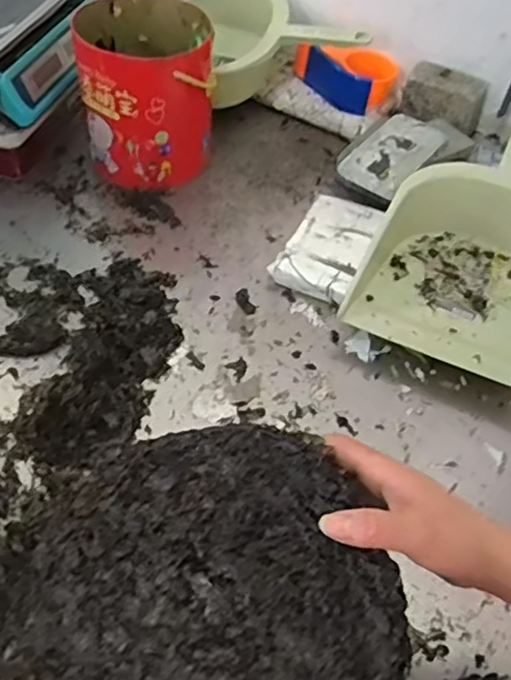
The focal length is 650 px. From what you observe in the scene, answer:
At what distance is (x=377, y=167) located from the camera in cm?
78.6

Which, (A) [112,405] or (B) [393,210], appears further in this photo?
(B) [393,210]

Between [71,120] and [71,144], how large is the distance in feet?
0.112

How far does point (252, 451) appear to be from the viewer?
0.407 meters

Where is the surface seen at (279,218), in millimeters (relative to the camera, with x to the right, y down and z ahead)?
(32, -158, 834)

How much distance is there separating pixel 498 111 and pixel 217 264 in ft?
1.499

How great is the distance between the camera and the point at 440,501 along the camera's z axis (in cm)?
38.7

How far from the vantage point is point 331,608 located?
0.356m

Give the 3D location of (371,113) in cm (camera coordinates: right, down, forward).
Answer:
(17.3, -33.8, 94.8)

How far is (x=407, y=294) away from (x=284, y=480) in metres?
0.378

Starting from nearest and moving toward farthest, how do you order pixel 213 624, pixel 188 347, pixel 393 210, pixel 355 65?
pixel 213 624, pixel 188 347, pixel 393 210, pixel 355 65

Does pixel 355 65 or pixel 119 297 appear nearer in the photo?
pixel 119 297

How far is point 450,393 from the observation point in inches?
26.54

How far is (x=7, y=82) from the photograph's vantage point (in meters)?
0.751

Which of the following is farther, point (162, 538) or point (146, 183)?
point (146, 183)

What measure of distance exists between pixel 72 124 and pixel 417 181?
18.87 inches

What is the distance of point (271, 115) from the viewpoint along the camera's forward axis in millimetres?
970

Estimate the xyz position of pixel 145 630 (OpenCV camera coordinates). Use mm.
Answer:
(-57, 149, 342)

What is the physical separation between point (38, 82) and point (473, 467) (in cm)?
66.7

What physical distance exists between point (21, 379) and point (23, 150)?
0.362 meters

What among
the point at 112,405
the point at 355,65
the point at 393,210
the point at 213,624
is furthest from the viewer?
the point at 355,65

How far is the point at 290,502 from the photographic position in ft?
1.282

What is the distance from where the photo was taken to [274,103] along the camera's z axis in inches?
38.03
